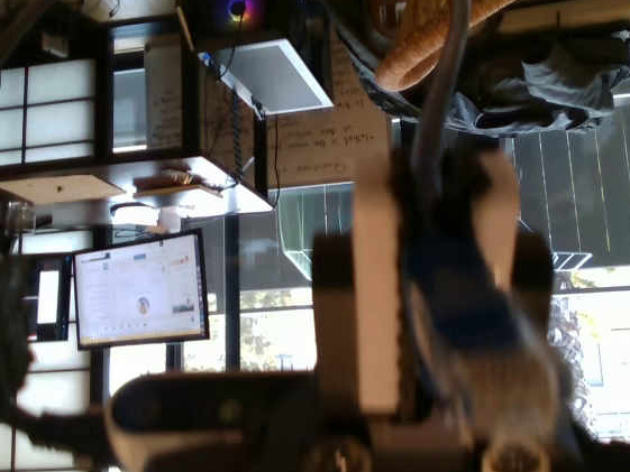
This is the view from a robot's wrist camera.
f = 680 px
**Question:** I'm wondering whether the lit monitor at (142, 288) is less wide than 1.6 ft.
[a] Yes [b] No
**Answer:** a

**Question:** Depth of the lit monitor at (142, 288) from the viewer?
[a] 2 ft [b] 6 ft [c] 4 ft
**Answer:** b

